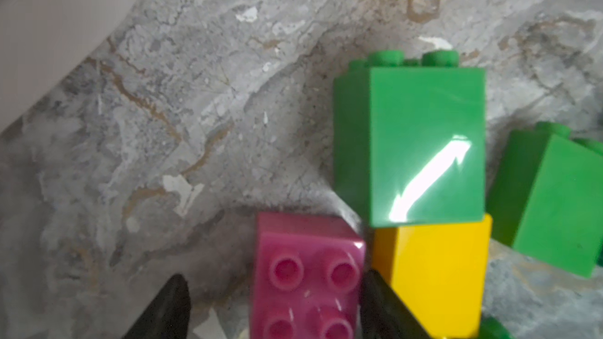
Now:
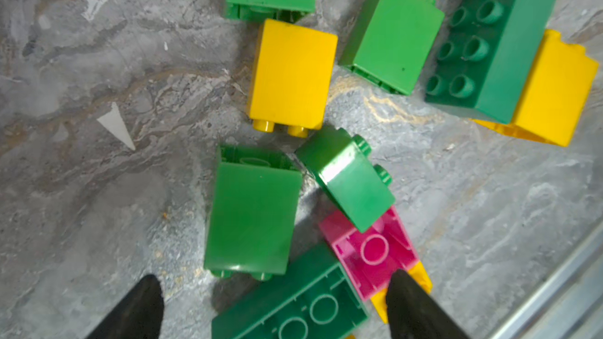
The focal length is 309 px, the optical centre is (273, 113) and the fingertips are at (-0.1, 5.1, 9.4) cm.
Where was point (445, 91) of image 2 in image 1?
out of view
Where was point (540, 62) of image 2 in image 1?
out of view
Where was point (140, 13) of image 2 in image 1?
[239, 199]
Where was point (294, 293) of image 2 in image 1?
out of view
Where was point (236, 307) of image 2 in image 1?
out of view
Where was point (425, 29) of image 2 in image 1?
out of view
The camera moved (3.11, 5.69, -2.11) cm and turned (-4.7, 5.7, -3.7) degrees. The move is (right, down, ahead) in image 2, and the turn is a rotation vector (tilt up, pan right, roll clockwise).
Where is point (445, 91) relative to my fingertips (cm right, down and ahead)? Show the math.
In image 1: out of view, so can't triangulate
Depth ≈ 14.4 cm
Right of the camera = (x − centre x) × depth / focal length = (445 − 273) × 14.4 / 309 = 8.0 cm
Down from the camera = (y − centre y) × depth / focal length = (91 − 113) × 14.4 / 309 = -1.0 cm
From the fingertips = (right, down, depth) − fingertips = (8.0, -1.0, 14.4) − (-0.1, 5.1, 9.4) = (8.1, -6.1, 5.0) cm
Between the fingers? no
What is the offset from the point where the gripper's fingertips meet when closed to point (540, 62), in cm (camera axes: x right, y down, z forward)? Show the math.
In image 1: out of view, so can't triangulate
Depth ≈ 13.2 cm
Right of the camera ≈ 11.5 cm
Down from the camera ≈ -2.0 cm
From the fingertips = (right, down, depth) − fingertips = (11.5, -2.0, 13.2) − (-0.1, 5.1, 9.4) = (11.6, -7.1, 3.8) cm
Between the fingers? no
